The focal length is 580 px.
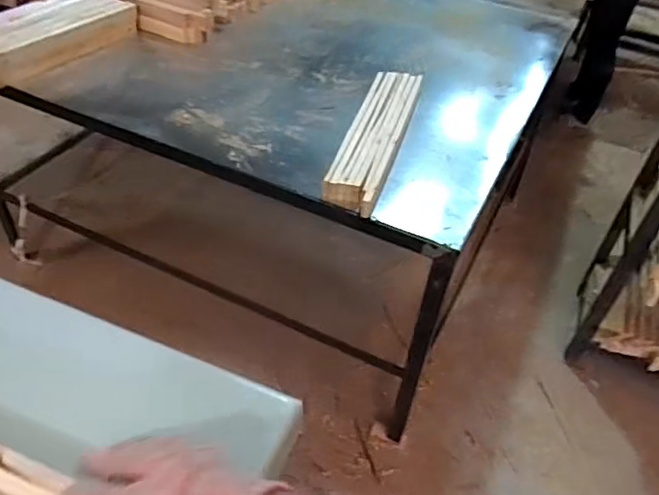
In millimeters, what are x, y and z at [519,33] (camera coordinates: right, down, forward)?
(654, -736, 2014)

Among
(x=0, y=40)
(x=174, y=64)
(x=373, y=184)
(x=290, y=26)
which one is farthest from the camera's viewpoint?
(x=290, y=26)

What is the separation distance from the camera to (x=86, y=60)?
1.46m

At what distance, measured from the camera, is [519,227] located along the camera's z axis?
2043 mm

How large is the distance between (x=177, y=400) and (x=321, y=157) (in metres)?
0.77

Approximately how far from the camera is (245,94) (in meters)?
1.41

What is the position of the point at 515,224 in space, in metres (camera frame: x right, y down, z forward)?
(0.652, -0.082, 2.049)

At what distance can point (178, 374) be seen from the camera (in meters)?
0.58

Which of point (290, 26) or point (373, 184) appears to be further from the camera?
point (290, 26)

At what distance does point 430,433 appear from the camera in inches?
60.81

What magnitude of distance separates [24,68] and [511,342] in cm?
150.3

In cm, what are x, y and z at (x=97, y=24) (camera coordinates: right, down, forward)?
(-60.6, -58.1, 152.2)

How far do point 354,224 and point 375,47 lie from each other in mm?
759

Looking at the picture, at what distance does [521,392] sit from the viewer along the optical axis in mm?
1632

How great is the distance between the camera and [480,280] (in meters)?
1.92

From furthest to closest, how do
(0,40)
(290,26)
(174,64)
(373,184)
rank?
(290,26) > (174,64) > (0,40) > (373,184)

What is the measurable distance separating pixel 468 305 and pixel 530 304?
0.724ft

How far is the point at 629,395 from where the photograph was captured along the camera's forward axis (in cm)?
164.4

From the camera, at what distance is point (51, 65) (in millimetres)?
1421

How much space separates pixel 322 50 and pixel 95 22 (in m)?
0.60

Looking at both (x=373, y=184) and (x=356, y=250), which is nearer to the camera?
(x=373, y=184)

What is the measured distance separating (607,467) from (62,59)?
5.651ft

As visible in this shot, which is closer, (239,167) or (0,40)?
(239,167)
